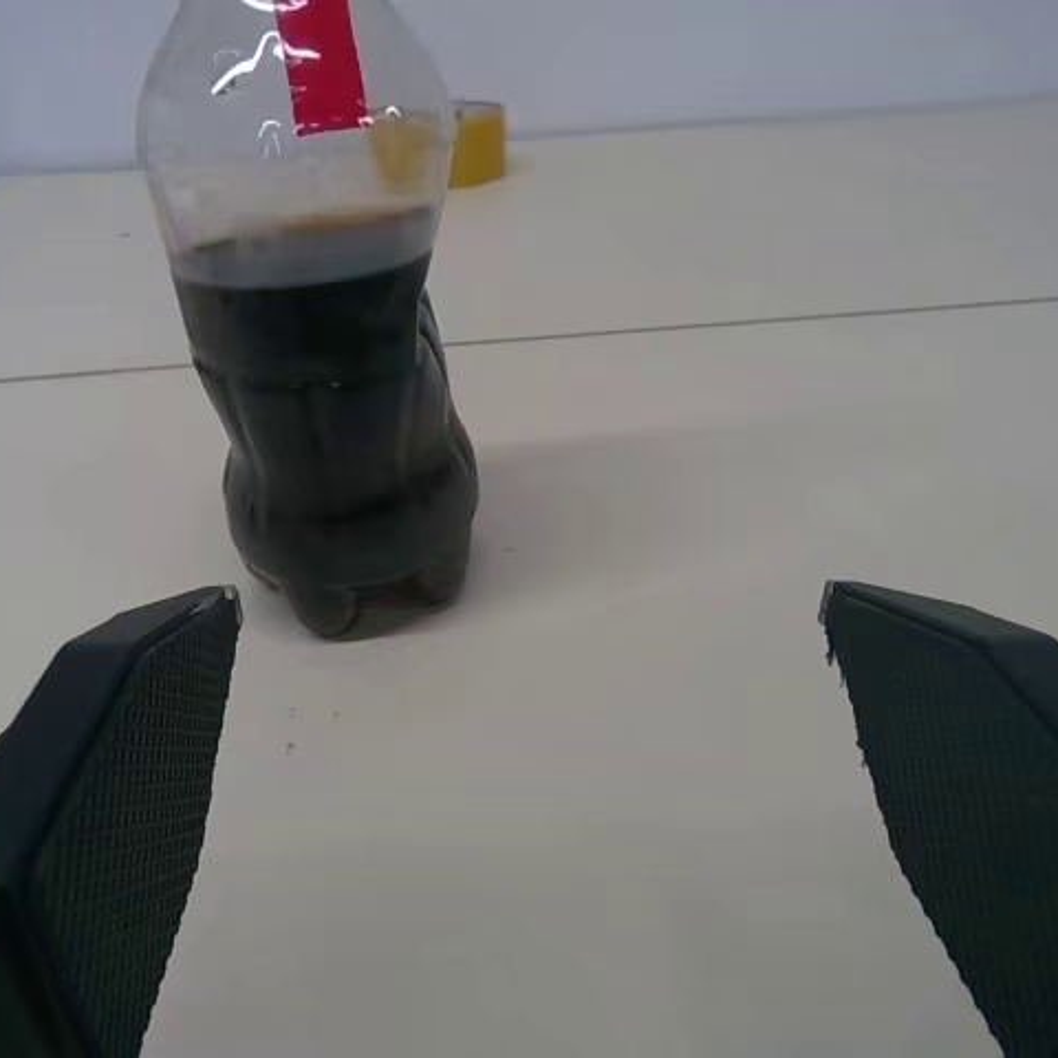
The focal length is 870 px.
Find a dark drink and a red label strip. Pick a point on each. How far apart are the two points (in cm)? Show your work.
Dark drink: pixel (338, 419), depth ≈ 16.9 cm
Red label strip: pixel (322, 62), depth ≈ 15.1 cm
Gap in the image plane ≈ 6.1 cm
Depth gap = 16.9 - 15.1 = 1.8 cm
Straight-line distance = sqrt(gap in the image plane^2 + depth gap^2) = sqrt(6.1^2 + 1.8^2) = 6.4 cm
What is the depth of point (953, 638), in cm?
7.8
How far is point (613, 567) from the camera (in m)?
0.205
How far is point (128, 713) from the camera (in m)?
0.070
